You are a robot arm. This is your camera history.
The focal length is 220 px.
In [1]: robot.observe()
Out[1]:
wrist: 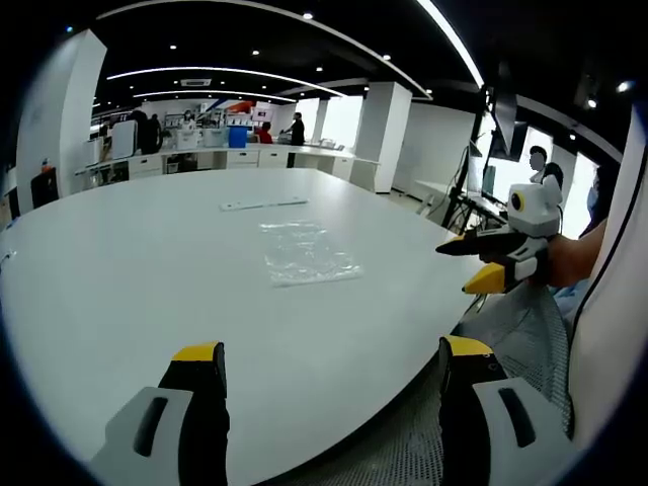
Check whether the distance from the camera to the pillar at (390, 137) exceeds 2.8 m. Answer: yes
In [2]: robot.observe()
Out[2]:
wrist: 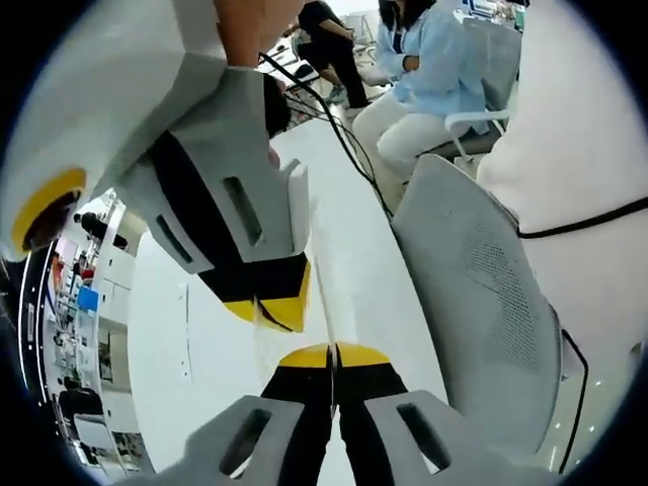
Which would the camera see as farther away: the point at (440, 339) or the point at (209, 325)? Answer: the point at (209, 325)
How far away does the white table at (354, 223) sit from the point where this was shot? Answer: 0.4 m
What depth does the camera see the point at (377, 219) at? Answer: 0.4 m
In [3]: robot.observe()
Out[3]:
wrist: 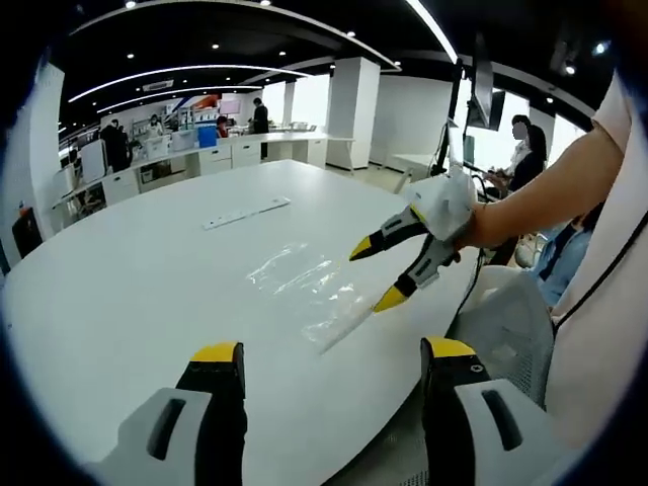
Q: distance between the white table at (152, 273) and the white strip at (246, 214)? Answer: 0.3 m
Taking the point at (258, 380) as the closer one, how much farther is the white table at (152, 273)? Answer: 0.1 m
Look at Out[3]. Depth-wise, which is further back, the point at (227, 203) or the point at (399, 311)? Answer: the point at (227, 203)
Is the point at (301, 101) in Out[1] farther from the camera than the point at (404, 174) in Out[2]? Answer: yes
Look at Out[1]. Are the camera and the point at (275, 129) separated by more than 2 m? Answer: yes
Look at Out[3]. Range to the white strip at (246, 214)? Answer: 0.6 m
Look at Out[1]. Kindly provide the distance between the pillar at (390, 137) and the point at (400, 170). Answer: 1.1 m
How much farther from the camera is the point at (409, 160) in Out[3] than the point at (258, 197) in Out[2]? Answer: 2.0 m
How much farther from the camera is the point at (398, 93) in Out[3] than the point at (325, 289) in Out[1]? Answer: 3.5 m
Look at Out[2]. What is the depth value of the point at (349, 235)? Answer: 0.4 m
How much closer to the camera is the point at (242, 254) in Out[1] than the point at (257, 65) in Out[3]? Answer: 3.5 m
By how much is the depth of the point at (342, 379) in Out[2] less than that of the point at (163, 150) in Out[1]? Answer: 1.6 m
